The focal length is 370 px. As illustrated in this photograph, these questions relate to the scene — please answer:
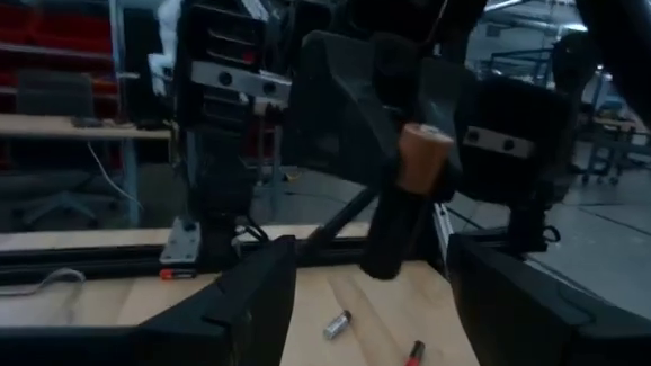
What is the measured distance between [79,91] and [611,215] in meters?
5.472

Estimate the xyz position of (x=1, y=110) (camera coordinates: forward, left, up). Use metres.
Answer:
(3.042, 2.652, 0.591)

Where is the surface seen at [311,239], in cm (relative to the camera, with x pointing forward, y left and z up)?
(61.0, 2.3, -9.4)

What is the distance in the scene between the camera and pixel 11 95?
3.056 meters

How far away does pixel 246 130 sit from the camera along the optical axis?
18.7 cm

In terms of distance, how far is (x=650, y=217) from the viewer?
13.026ft

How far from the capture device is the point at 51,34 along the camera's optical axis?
3.157m

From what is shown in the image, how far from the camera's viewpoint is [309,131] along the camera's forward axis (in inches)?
6.23

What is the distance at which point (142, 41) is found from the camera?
133.12 inches

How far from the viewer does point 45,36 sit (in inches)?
123.65

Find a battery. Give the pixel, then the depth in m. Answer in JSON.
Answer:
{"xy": [404, 203], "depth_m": 0.106}

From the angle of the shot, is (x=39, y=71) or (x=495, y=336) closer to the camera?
(x=495, y=336)

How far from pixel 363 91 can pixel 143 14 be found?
3.937 metres

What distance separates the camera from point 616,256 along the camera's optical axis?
2.914 m

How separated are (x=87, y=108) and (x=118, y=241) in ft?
10.159

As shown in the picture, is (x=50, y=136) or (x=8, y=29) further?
(x=8, y=29)

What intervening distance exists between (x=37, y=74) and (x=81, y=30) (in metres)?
0.546

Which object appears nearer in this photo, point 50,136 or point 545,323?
point 545,323
